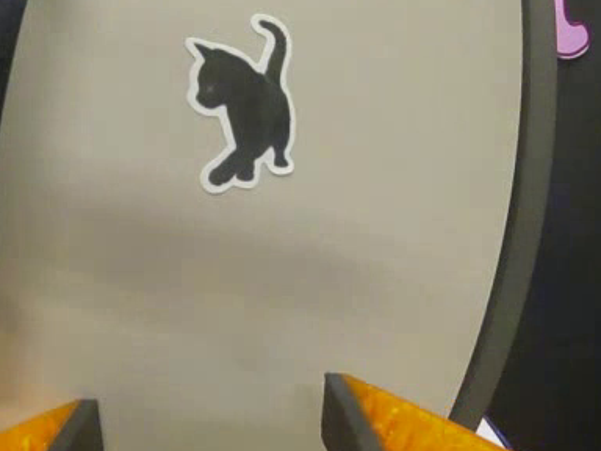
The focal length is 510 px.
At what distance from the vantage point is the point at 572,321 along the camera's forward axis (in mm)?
777

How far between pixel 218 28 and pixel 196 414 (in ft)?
0.442

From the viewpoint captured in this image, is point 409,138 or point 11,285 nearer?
point 11,285

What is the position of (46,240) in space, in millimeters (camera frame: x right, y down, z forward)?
(-69, 6, 125)

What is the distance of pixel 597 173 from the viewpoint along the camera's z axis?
763 millimetres

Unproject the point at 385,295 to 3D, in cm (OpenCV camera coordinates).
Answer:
(2.9, 2.6, 16.4)

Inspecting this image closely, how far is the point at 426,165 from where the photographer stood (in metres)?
0.162

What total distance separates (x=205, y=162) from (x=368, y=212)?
0.177ft

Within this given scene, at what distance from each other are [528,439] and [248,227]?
36.01 inches

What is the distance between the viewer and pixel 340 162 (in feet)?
0.493

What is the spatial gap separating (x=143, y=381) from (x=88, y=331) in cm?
2.5

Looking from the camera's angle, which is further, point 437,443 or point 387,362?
point 387,362

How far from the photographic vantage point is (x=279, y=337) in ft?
0.503

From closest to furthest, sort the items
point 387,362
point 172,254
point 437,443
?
point 437,443 → point 172,254 → point 387,362

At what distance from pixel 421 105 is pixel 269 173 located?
0.190ft

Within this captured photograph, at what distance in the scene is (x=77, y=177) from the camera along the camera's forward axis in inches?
4.92

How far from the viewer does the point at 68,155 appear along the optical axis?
0.123 meters

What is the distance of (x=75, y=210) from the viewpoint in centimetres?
12.6

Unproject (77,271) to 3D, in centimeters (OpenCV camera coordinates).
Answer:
(-6.2, 1.6, 12.9)

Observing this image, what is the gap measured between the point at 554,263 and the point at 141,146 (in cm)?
80.7

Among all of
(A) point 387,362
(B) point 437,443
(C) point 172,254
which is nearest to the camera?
(B) point 437,443

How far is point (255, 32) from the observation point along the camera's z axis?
13.5 cm
